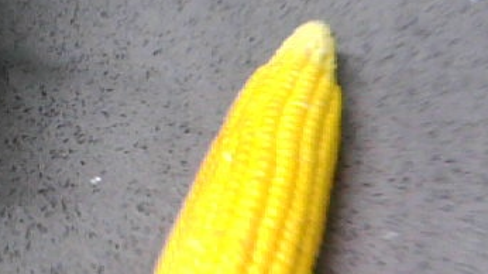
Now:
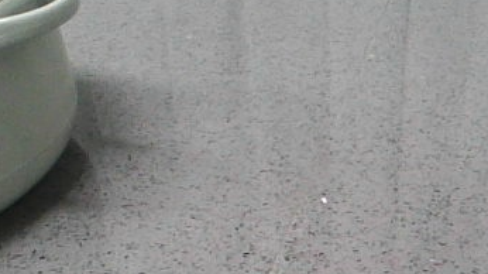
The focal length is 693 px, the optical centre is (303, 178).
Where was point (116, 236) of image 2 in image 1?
[34, 253]
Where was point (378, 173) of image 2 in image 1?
[404, 101]
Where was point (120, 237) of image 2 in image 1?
[40, 256]
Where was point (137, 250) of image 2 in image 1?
out of view
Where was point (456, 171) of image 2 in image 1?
out of view
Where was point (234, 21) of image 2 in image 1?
out of view
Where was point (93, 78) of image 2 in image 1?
out of view
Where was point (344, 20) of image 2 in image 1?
out of view
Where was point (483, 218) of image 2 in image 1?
out of view
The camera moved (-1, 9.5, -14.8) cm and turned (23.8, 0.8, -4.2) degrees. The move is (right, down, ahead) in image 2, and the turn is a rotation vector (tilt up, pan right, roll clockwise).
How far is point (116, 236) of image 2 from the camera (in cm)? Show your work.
Match in image 1: (34, 253)
Lens distortion: small
Corrected for the turn = (34, 253) rotated by (-23.8, -0.8, 4.2) degrees = (-33, 554)
Parallax in y = 554 - 236 = 318 px
Pixels from centre = 554 - 178 = 376 px
Depth = (focal length * move down - pixels from centre * move ahead) / parallax = (693 * 9.5 - 376 * (-14.8)) / 318 = (6583.5 - (-5564.8)) / 318 = 12148.3 / 318 = 38.2 cm
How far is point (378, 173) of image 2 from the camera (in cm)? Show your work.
Match in image 1: (404, 101)
Lens distortion: small
Corrected for the turn = (404, 101) rotated by (-23.8, -0.8, 4.2) degrees = (393, 403)
Parallax in y = 403 - 173 = 230 px
Pixels from centre = 403 - 178 = 225 px
Depth = (focal length * move down - pixels from centre * move ahead) / parallax = (693 * 9.5 - 225 * (-14.8)) / 230 = (6583.5 - (-3330)) / 230 = 9913.5 / 230 = 43.1 cm
